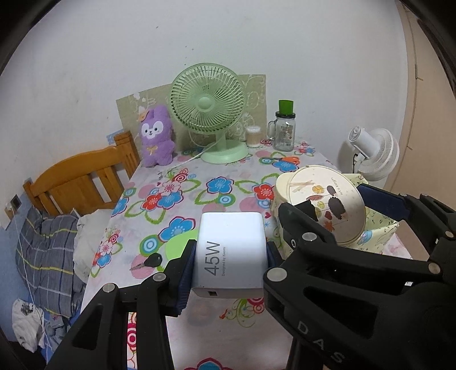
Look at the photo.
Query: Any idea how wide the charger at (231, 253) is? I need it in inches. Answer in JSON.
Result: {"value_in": 1.7}
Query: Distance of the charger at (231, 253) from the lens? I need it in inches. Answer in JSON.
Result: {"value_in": 3.9}
